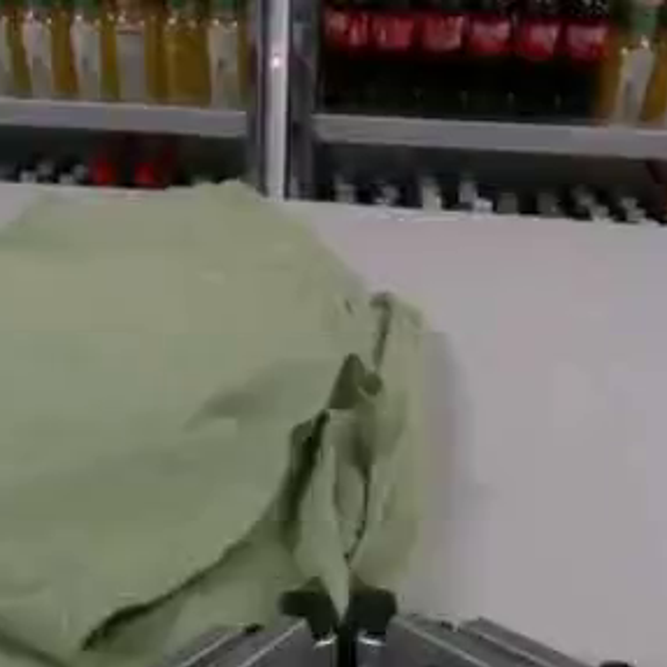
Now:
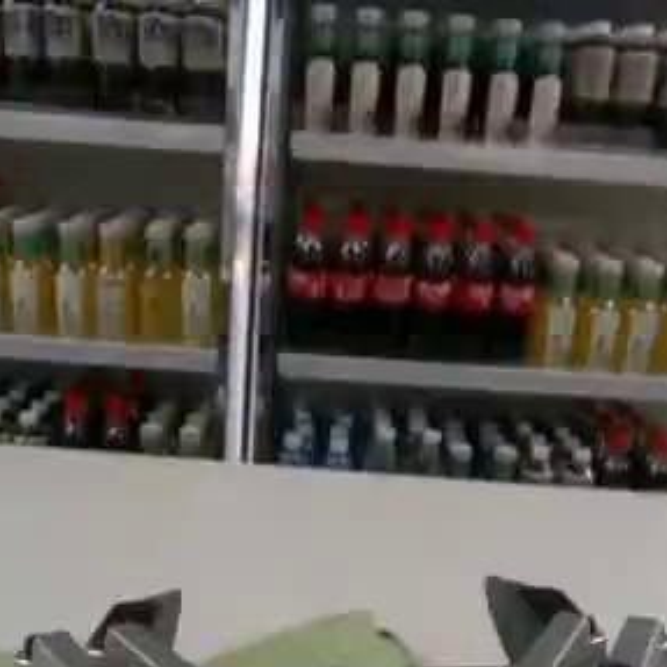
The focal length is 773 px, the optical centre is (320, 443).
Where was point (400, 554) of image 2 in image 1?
[412, 284]
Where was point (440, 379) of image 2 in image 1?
[494, 141]
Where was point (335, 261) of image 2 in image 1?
[378, 2]
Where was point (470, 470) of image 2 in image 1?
hidden
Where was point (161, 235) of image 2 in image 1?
out of view
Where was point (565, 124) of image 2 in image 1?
out of view
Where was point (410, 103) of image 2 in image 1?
out of view
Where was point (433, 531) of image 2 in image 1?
[452, 263]
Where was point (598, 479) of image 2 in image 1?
hidden
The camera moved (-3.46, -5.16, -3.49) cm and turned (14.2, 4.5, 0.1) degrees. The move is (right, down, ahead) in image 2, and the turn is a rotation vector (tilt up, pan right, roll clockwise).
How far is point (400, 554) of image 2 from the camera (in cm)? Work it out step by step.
Same point in image 1: (412, 284)
Lens distortion: small
Without the rotation = (412, 284) rotated by (-14.2, -4.5, -0.1) degrees = (349, 478)
Parallax in y = 478 - 554 = -76 px
Pixels from centre = 478 - 443 = 35 px
Depth = (focal length × move down - pixels from centre × move ahead) / parallax = (773 × (-5.16) - 35 × (-3.49)) / (-76) = (-3988.68 - (-122.15)) / (-76) = -3866.53 / (-76) = 50.9 cm
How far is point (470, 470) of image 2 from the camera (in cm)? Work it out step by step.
Same point in image 1: hidden, so can't triangulate
Depth by eye ≈ 146.0 cm
